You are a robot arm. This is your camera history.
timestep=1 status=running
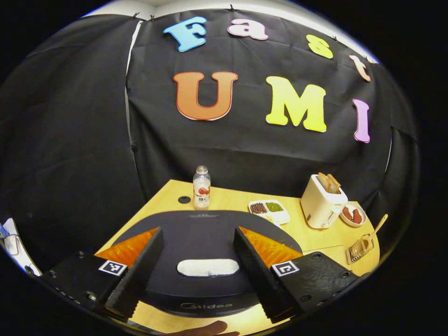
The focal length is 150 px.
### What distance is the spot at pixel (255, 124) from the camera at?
about 0.652 m

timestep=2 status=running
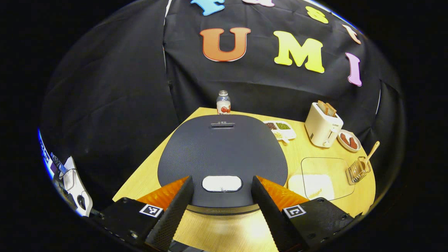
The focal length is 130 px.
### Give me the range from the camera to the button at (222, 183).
about 0.160 m

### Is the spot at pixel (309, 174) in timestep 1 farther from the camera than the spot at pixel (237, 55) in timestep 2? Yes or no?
yes

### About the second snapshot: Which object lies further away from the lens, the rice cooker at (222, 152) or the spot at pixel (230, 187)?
the rice cooker at (222, 152)

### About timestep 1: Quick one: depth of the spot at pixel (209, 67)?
about 0.566 m

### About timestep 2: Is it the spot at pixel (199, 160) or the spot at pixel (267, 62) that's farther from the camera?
the spot at pixel (267, 62)

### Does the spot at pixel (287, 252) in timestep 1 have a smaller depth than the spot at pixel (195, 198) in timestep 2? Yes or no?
yes

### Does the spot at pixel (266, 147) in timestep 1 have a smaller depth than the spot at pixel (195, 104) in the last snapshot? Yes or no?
yes

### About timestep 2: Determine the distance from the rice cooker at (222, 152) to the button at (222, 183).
about 0.067 m

